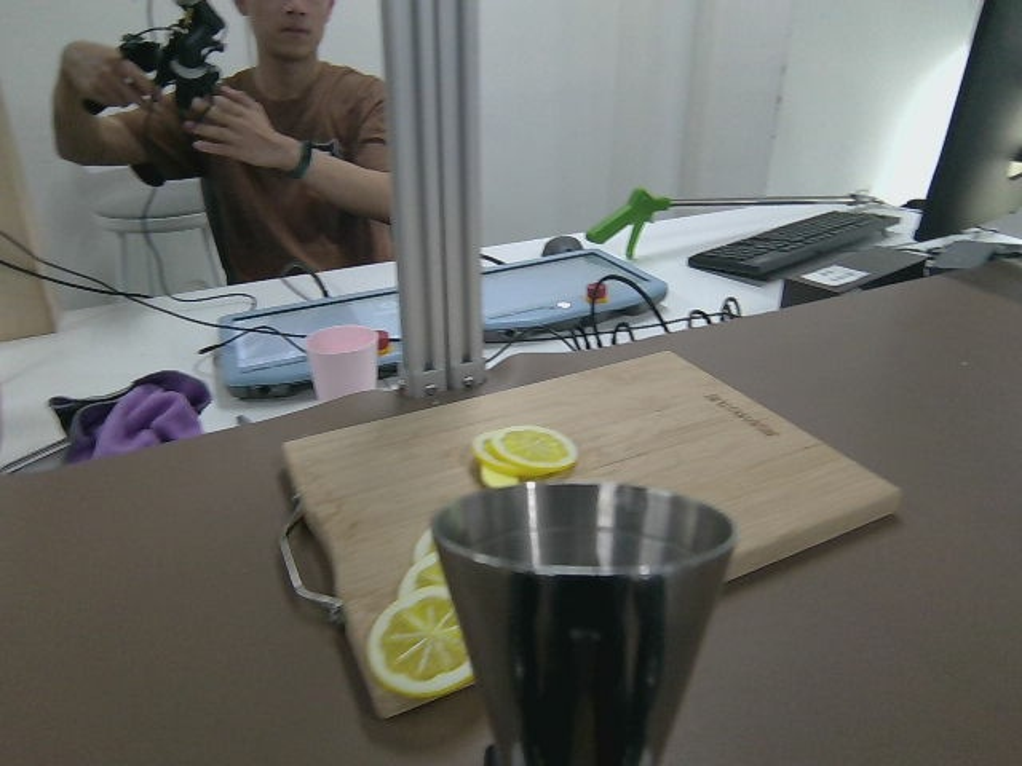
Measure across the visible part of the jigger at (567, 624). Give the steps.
Physical size ≈ 4.3 cm
Edge pixels: (462, 624), (705, 624)
Size in the image = 705 - 462 = 243 px
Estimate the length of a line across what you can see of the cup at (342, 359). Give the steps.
Physical size ≈ 6.9 cm
Edge pixels: (311, 366), (378, 353)
Size in the image = sqrt((378 - 311)^2 + (366 - 353)^2) = 68 px
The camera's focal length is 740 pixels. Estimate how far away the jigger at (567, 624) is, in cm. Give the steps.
Depth = focal length * physical size / size in the image = 740 * 4.3 / 243 = 13.1 cm
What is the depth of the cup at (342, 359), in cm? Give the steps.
Depth = focal length * physical size / size in the image = 740 * 6.9 / 68 = 75.1 cm
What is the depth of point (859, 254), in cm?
107.6
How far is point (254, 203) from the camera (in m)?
1.47
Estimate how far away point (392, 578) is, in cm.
38.9
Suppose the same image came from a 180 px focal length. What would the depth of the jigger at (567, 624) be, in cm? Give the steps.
Depth = focal length * physical size / size in the image = 180 * 4.3 / 243 = 3.2 cm
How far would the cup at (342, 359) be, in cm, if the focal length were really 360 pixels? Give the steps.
Depth = focal length * physical size / size in the image = 360 * 6.9 / 68 = 36.5 cm
